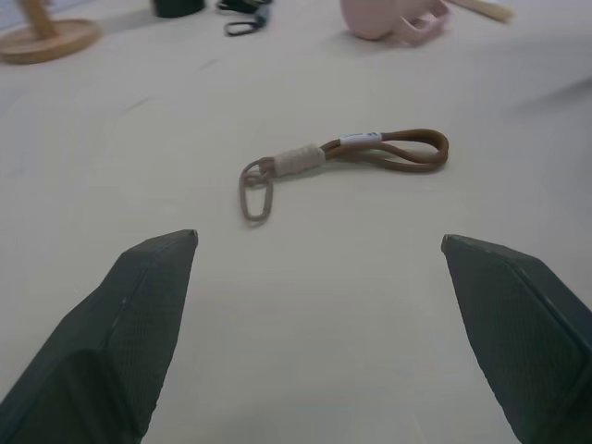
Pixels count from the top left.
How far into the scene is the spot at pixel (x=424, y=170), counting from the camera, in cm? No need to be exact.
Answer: 22 cm
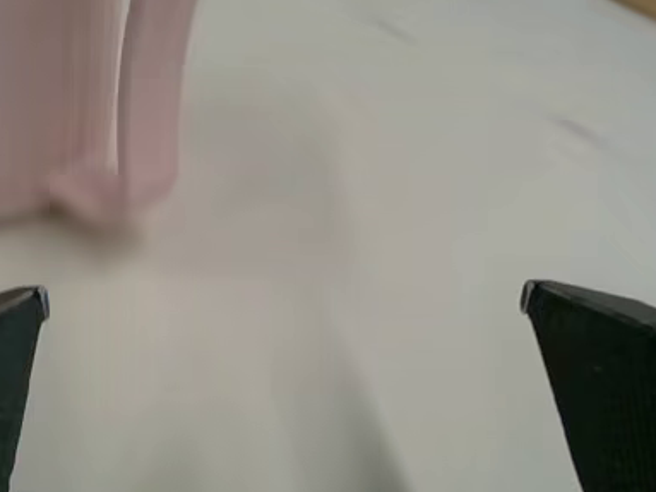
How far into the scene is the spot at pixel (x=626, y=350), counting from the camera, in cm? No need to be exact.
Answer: 8 cm
